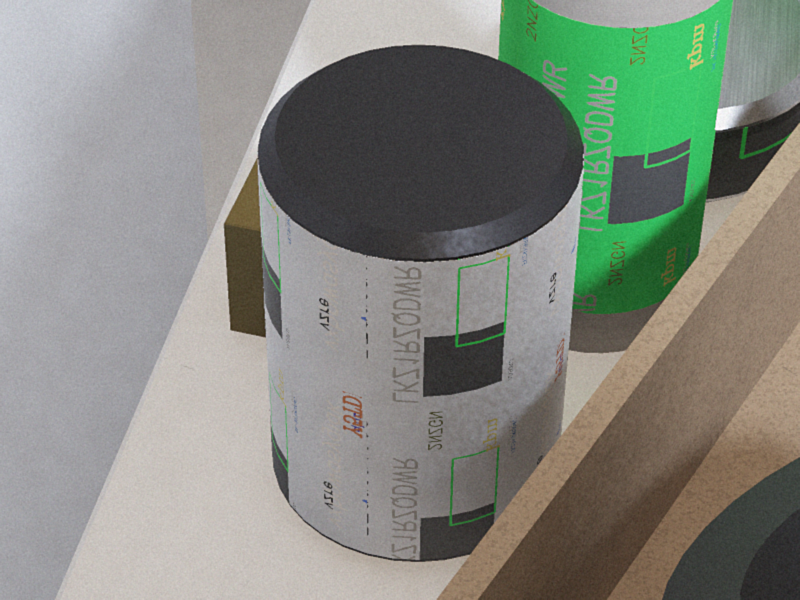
direct distance point [620, 245]–the can near [416, 293] (millimeters)	109
the can near [416, 293] distance from lens (millimeters)	491
point [60, 371] to point [571, 412] dist (millimeters)	653
